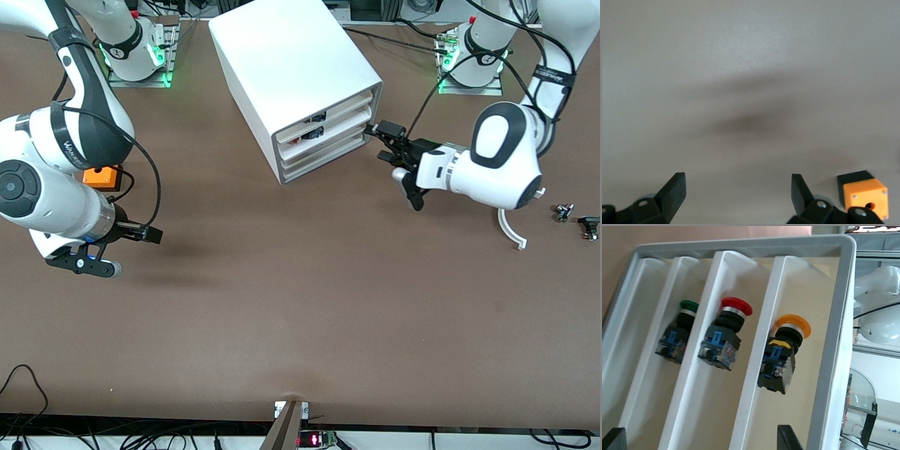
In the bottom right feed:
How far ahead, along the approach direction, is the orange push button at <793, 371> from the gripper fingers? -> Roughly 10.7 centimeters.
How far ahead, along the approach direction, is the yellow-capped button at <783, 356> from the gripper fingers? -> Roughly 9.2 centimeters.
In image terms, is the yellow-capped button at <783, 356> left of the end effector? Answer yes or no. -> No
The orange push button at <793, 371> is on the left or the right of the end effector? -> Right, as far as I can tell.
